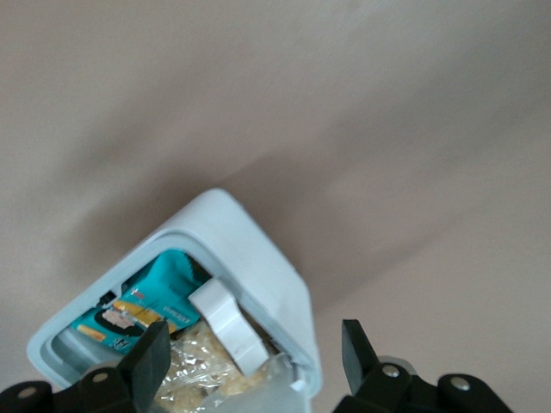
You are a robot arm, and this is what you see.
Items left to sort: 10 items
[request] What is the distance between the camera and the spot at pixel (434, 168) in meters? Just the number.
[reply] 0.275
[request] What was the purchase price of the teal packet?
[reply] The price of the teal packet cannot be determined from the photo.
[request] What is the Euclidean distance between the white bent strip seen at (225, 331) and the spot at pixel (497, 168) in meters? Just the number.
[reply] 0.248
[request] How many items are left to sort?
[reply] 10 items
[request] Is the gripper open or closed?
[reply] The gripper is open, as its two black fingers are apart.
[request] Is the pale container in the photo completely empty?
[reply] No, it holds items.
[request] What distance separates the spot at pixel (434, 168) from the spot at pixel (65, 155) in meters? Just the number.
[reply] 0.312
